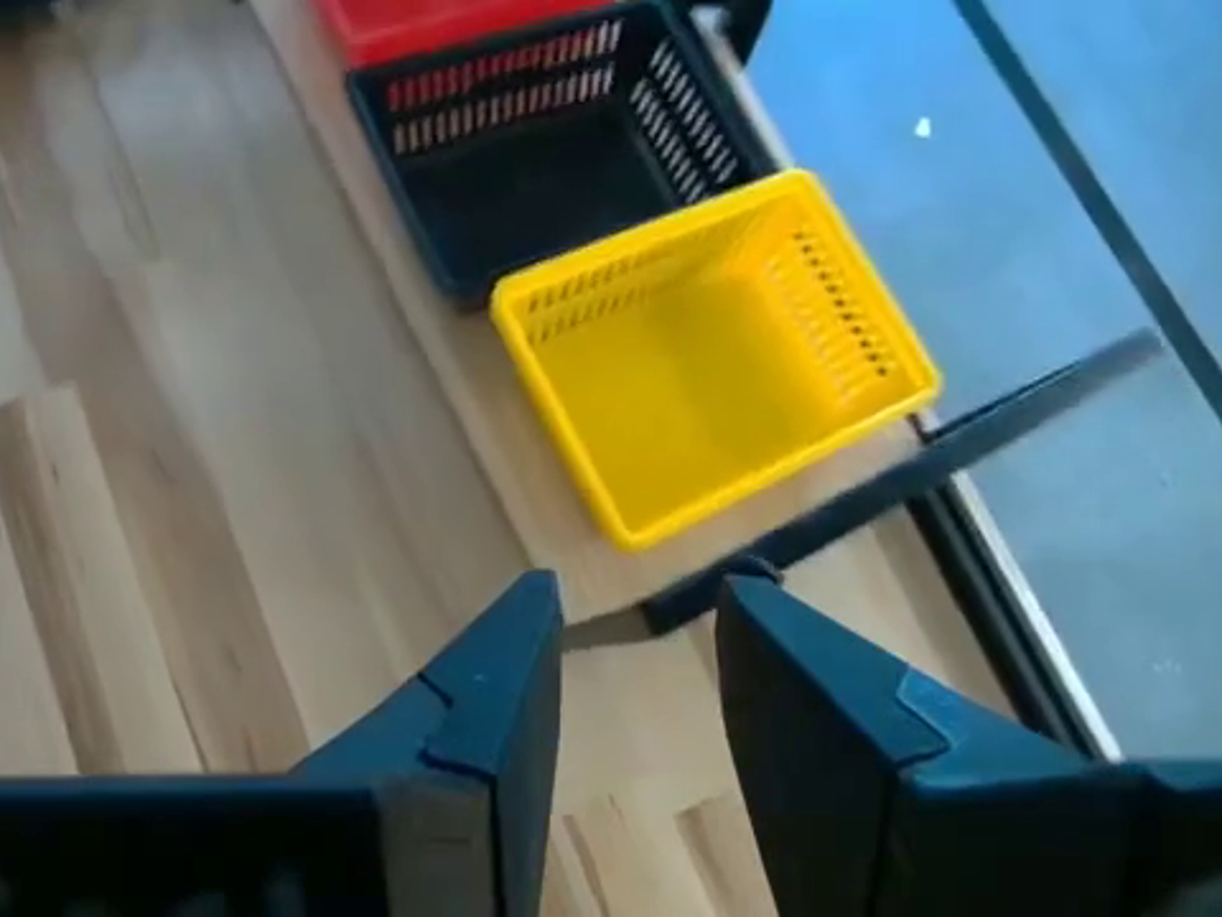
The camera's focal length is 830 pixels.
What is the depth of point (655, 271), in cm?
38.2
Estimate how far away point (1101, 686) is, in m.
1.374
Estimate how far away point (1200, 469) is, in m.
1.545
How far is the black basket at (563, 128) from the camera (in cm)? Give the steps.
Physical size ≈ 17.0 cm
Edges: (398, 198), (705, 56)
Size in pixels = √((705 - 398)² + (198 - 56)²) = 338 px
Distance from the camera = focal length · physical size / size in pixels = 830 · 17.0 / 338 = 41.7 cm
